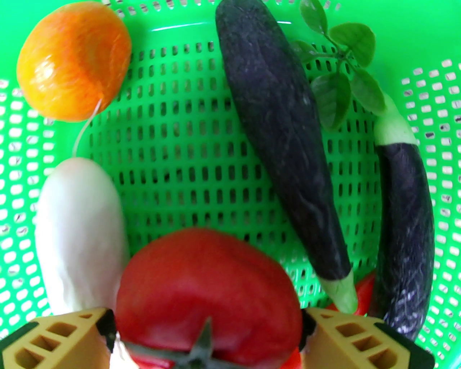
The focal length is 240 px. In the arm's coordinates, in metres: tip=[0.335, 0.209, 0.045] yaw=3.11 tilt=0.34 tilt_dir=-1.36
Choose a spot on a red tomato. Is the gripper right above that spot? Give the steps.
Red tomato: pixel (209, 281)
Spot straight below the gripper: (213, 307)
Offset right in the picture ≈ -0.001 m
Offset up in the picture ≈ 0.024 m
Picture right, in the arm's axes = (cos(yaw), sin(yaw)) = (cos(3.11), sin(3.11)) = (-1.000, 0.032)
Picture up, in the arm's axes = (-sin(yaw), cos(yaw)) = (-0.032, -1.000)
Move = offset right × picture right + offset up × picture up = -0.001 × (-1.000, 0.032) + 0.024 × (-0.032, -1.000) = (0.000, -0.024) m
Target = tip + move = (0.335, 0.209) + (0.000, -0.024) = (0.335, 0.185) m
Length of the move = √(0.000² + (-0.024)²) = 0.024 m
Lined up (within 0.02 m)? 0.024 ≥ 0.02, so no
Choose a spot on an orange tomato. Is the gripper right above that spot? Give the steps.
Orange tomato: pixel (74, 59)
Spot straight below the gripper: (213, 307)
Offset right in the picture ≈ -0.059 m
Offset up in the picture ≈ 0.104 m
Picture right, in the arm's axes = (cos(yaw), sin(yaw)) = (cos(3.11), sin(3.11)) = (-1.000, 0.032)
Picture up, in the arm's axes = (-sin(yaw), cos(yaw)) = (-0.032, -1.000)
Move = offset right × picture right + offset up × picture up = -0.059 × (-1.000, 0.032) + 0.104 × (-0.032, -1.000) = (0.056, -0.106) m
Target = tip + move = (0.335, 0.209) + (0.056, -0.106) = (0.391, 0.103) m
Length of the move = √(0.056² + (-0.106)²) = 0.120 m
Lined up (within 0.02 m)? 0.120 ≥ 0.02, so no
